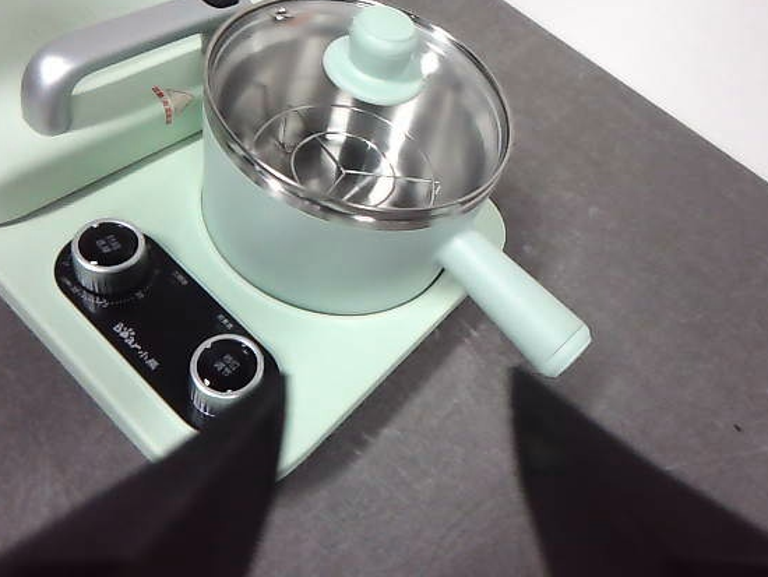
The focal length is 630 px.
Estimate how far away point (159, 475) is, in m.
0.08
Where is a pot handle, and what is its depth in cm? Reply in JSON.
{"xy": [77, 53], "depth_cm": 30.4}
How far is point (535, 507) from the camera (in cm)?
10.7
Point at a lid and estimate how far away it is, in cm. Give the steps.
Position in the image: (397, 102)
Edges: (206, 82), (509, 138)
Apparent span = sqrt((509 - 206)^2 + (138 - 82)^2) = 308 px
True span ≈ 15.2 cm
Distance from the camera = focal length * true span / apparent span = 630 * 15.2 / 308 = 31.1 cm
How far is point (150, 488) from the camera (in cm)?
8.0
